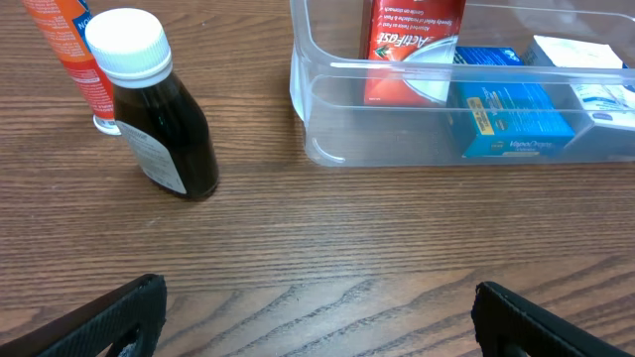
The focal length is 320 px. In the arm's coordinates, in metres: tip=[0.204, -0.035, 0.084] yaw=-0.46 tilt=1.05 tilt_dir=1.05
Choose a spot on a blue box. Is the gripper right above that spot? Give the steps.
Blue box: at (494, 132)
Spot straight below the gripper: (296, 339)
Error right in the picture ≈ 0.131 m
Error up in the picture ≈ 0.128 m
Picture right, in the arm's axes = (cos(yaw), sin(yaw)) = (cos(-0.46), sin(-0.46)) = (0.896, -0.444)
Picture up, in the arm's axes = (-sin(yaw), cos(yaw)) = (0.444, 0.896)
Move = error right · picture right + error up · picture up = 0.131 · (0.896, -0.444) + 0.128 · (0.444, 0.896) = (0.174, 0.057) m
Goal = tip + move = (0.204, -0.035) + (0.174, 0.057) = (0.378, 0.022) m
Length of the move = √(0.174² + 0.057²) = 0.183 m
Lined up (within 0.02 m)? 0.183 ≥ 0.02, so no
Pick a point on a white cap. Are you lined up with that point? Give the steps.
White cap: at (126, 40)
Spot straight below the gripper: (296, 339)
Error right in the picture ≈ -0.079 m
Error up in the picture ≈ 0.092 m
Picture right, in the arm's axes = (cos(yaw), sin(yaw)) = (cos(-0.46), sin(-0.46)) = (0.896, -0.444)
Picture up, in the arm's axes = (-sin(yaw), cos(yaw)) = (0.444, 0.896)
Move = error right · picture right + error up · picture up = -0.079 · (0.896, -0.444) + 0.092 · (0.444, 0.896) = (-0.030, 0.118) m
Goal = tip + move = (0.204, -0.035) + (-0.030, 0.118) = (0.174, 0.083) m
Length of the move = √((-0.030)² + 0.118²) = 0.122 m
Lined up (within 0.02 m)? 0.122 ≥ 0.02, so no
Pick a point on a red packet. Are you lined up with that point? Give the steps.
Red packet: at (413, 31)
Spot straight below the gripper: (296, 339)
Error right in the picture ≈ 0.073 m
Error up in the picture ≈ 0.199 m
Picture right, in the arm's axes = (cos(yaw), sin(yaw)) = (cos(-0.46), sin(-0.46)) = (0.896, -0.444)
Picture up, in the arm's axes = (-sin(yaw), cos(yaw)) = (0.444, 0.896)
Move = error right · picture right + error up · picture up = 0.073 · (0.896, -0.444) + 0.199 · (0.444, 0.896) = (0.154, 0.146) m
Goal = tip + move = (0.204, -0.035) + (0.154, 0.146) = (0.358, 0.111) m
Length of the move = √(0.154² + 0.146²) = 0.212 m
Lined up (within 0.02 m)? 0.212 ≥ 0.02, so no
